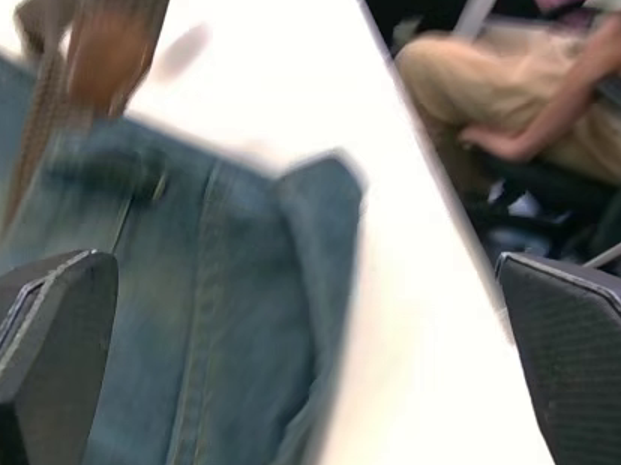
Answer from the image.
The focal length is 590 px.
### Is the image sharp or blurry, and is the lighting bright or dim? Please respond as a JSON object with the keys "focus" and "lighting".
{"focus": "blurry", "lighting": "bright"}

### If you measured from the camera, would point (74,392) or point (155,209) be closer?
point (74,392)

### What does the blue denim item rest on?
A white surface

### What's the extra depth of point (302,296) beyond point (536,383)? Report lengths in centimeters. Digits only.
15.4

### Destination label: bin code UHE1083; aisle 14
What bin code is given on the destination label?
The bin code on the destination label is UHE1083.

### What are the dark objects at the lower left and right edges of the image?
The gripper's fingers

### For this photo, is the seated person @ (591,47) or point (9,275) closer to the camera?
point (9,275)

